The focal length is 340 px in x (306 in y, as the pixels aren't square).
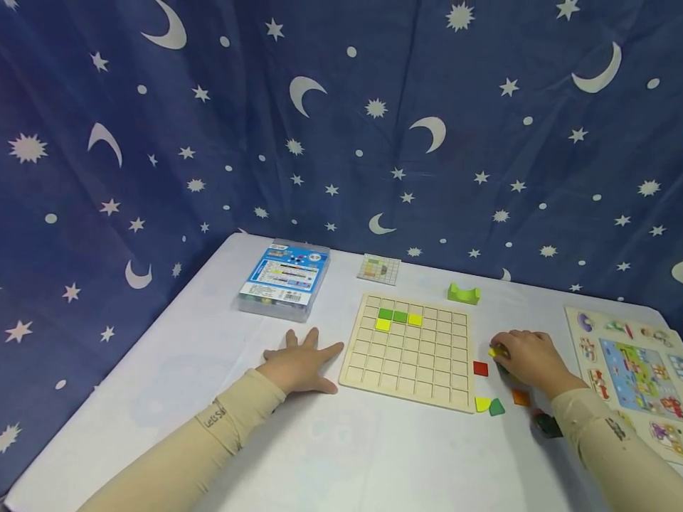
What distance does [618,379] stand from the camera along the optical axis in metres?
0.58

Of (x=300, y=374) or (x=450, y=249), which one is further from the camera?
(x=450, y=249)

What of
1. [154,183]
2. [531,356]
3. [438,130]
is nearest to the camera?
[531,356]

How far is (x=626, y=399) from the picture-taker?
1.805 feet

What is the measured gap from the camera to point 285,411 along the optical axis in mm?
520

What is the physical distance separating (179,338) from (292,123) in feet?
1.50

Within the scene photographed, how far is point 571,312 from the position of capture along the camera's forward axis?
0.70 meters

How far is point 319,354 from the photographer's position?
0.52 meters

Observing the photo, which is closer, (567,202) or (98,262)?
(98,262)

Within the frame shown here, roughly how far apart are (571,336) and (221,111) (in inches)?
31.80

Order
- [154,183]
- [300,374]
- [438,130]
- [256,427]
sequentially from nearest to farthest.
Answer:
[256,427], [300,374], [438,130], [154,183]

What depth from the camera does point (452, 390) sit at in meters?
0.55

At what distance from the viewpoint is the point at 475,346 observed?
2.026ft

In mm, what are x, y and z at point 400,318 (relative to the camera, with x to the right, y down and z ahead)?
(117, 137, 659)

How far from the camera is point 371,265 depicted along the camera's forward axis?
0.78 meters

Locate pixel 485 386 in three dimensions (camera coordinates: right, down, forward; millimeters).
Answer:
(244, 245, 558)

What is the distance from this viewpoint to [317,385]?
20.73 inches

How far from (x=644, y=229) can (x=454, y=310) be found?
1.315 feet

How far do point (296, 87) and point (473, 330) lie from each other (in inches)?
22.46

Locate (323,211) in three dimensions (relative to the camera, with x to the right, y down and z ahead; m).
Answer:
(-0.037, -0.104, 0.726)

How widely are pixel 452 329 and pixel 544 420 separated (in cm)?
22.0

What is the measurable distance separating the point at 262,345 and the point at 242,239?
343 mm

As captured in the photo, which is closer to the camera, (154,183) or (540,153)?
(540,153)
